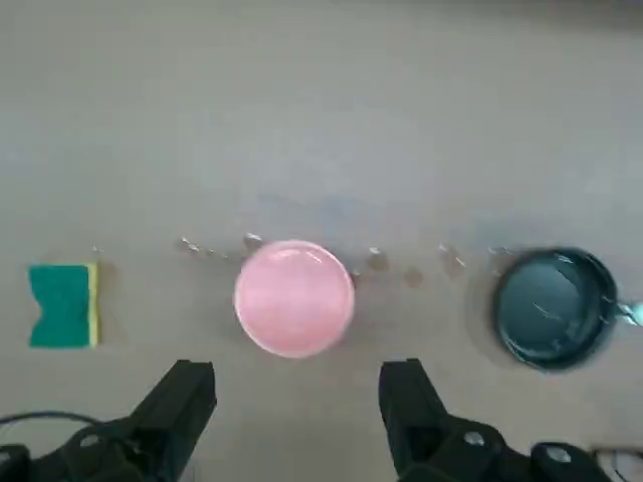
Prompt: Which is the wider of the two in real life, the pink bowl @ (293,290) or the sponge?
Response: pink bowl

Prompt: Is the black frying pan @ (557,308) narrower than 0.4 meters or not?
Response: Yes

Prompt: Relative to the sponge @ (63,288), how far left/right, up/down and forward/back is the black frying pan @ (557,308), using the camera's directions? (Unit: m)
Response: right 0.632, down 0.033, forward 0.049

Prompt: For a robot that picked up the pink bowl @ (293,290), which way would it carry it to reach the sponge, left or right in the frame?
Response: left

